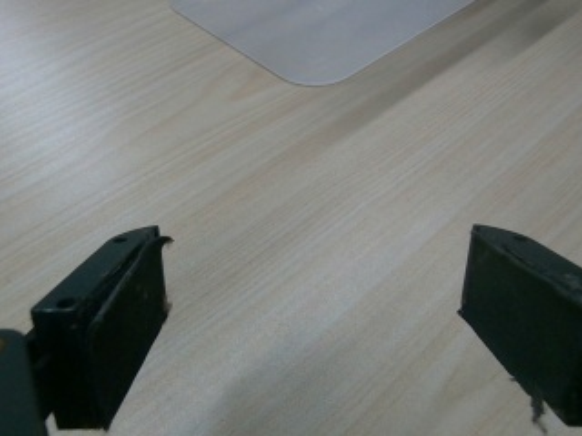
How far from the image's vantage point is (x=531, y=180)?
18.5 centimetres

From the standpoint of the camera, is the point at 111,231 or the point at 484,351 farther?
the point at 111,231

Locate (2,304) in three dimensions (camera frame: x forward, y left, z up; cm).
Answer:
(15.3, 11.5, -3.4)

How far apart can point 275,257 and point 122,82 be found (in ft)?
0.502

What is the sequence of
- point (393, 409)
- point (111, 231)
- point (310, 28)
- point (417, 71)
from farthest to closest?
point (310, 28) > point (417, 71) > point (111, 231) > point (393, 409)

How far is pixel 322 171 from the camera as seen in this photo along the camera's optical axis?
0.190 meters

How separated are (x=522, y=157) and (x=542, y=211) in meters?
0.033

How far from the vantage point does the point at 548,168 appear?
7.44 inches

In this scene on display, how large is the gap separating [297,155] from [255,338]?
94 millimetres

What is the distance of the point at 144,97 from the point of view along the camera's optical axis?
22.6 centimetres

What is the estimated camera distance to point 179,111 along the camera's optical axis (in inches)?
8.58

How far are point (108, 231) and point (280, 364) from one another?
0.096 metres

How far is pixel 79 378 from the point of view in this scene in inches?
2.54

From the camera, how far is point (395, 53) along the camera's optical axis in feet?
0.806

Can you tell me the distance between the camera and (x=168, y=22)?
0.273 meters

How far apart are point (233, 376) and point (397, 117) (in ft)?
0.503

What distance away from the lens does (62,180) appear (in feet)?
0.624

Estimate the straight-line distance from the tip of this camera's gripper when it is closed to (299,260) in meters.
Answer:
0.050

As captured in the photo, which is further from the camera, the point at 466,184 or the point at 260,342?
the point at 466,184

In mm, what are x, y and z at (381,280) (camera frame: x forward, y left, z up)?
(157, -36, -25)

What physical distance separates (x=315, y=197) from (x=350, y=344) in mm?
68

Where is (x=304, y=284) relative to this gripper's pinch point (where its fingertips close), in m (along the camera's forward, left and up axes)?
(0.043, 0.002, -0.019)

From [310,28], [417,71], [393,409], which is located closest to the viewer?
[393,409]

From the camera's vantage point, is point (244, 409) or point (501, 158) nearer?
point (244, 409)

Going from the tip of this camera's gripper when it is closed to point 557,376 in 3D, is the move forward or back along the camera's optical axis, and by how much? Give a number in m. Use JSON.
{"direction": "back", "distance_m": 0.042}

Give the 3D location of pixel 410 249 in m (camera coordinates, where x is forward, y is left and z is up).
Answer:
(0.165, -0.049, -0.013)

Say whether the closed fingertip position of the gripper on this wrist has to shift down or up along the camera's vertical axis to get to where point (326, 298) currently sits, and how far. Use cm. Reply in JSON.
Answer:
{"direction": "down", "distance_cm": 2.4}
